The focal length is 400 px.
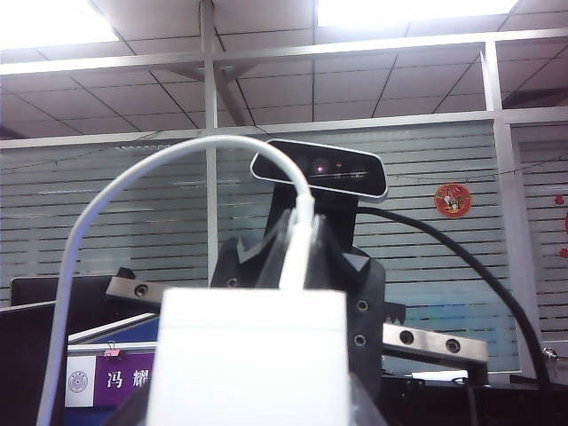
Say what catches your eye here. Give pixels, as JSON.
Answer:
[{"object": "white cord", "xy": [134, 177]}]

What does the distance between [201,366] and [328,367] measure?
0.026 metres

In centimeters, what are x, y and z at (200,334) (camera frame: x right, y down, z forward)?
(-1.9, 2.5, 8.5)

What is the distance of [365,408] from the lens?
0.268ft

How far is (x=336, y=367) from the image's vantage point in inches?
3.32

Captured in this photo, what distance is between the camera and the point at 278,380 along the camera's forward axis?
83 mm

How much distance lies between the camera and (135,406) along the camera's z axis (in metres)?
0.082

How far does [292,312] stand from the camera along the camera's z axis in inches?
3.48

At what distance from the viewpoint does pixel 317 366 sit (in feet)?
0.277

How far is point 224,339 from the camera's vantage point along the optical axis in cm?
8.5

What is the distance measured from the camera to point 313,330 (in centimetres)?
8.7

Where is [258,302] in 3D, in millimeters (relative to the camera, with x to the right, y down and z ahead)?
(-7, 20, 89)

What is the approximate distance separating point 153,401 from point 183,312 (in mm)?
18

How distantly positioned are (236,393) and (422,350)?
128 millimetres
